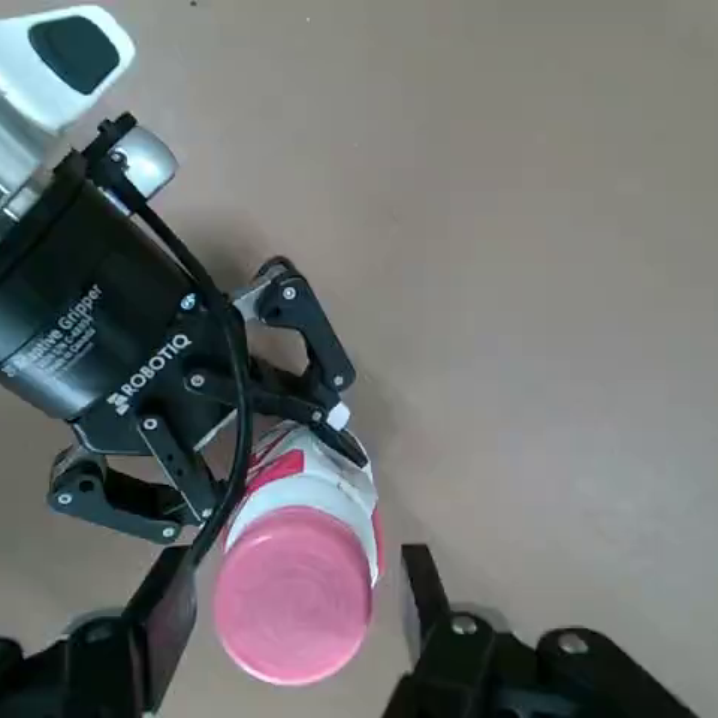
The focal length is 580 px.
1. What move in the gripper's own frame would carry the fingertips to the pink cap? Give it in inches. Return JSON. Use signs: + is right and down and forward.
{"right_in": -0.1, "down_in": 0.1, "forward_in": -0.4}
